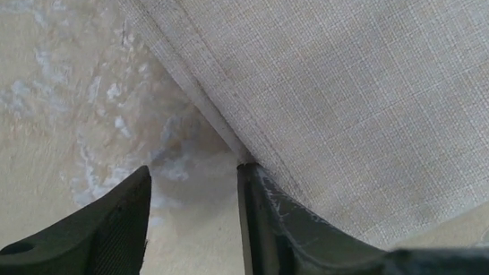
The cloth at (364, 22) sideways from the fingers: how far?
right 2.2in

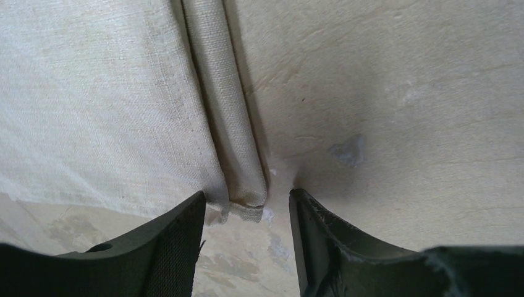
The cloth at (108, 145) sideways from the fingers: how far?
left 3.7in

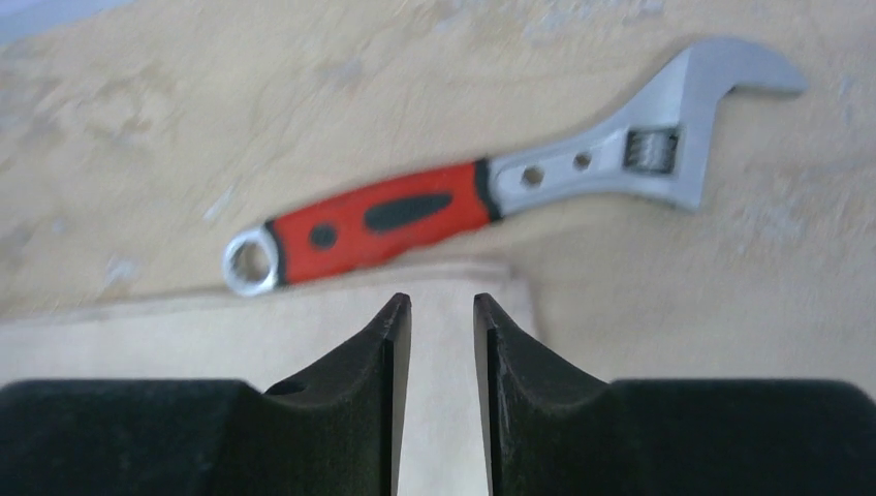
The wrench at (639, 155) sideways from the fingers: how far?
right 3.2in

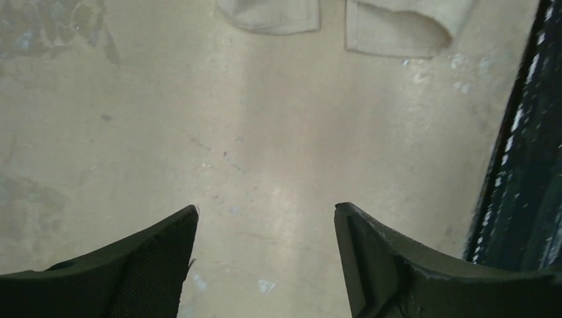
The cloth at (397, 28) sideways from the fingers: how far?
right 4.2in

